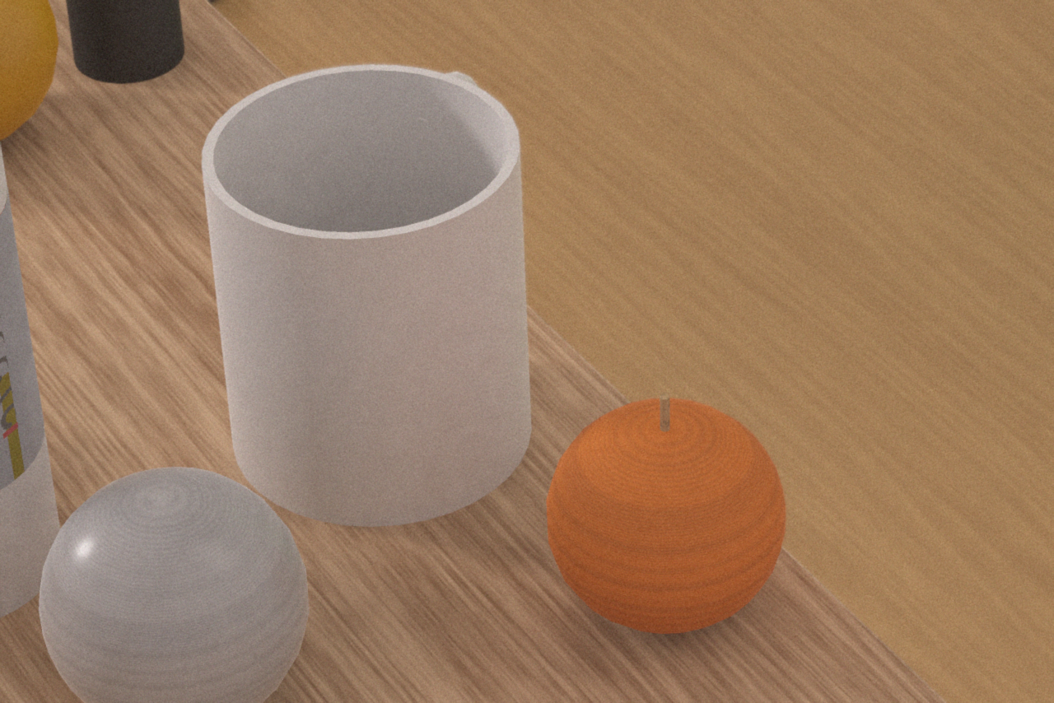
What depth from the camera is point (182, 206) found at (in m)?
1.002

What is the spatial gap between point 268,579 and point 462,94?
163 millimetres

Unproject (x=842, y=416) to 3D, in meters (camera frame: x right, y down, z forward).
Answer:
(0.194, 0.040, 1.985)

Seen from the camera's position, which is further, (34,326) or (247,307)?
(34,326)

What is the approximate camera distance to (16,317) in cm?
81.4

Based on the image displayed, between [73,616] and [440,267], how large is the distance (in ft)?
0.437

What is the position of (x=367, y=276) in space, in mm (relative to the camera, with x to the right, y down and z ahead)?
(-41, -19, 825)

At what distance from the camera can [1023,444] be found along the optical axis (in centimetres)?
195.8

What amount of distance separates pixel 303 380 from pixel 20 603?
9.5 cm

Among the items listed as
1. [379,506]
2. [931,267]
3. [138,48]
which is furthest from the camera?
[931,267]

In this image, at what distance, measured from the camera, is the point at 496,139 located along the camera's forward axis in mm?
870

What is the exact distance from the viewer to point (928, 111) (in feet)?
7.411

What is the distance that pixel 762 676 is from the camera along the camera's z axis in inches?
32.37

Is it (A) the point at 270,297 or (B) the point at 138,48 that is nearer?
(A) the point at 270,297

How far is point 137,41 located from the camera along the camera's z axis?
105.3 centimetres

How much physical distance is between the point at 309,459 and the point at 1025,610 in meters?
1.036

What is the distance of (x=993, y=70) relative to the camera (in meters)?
2.299
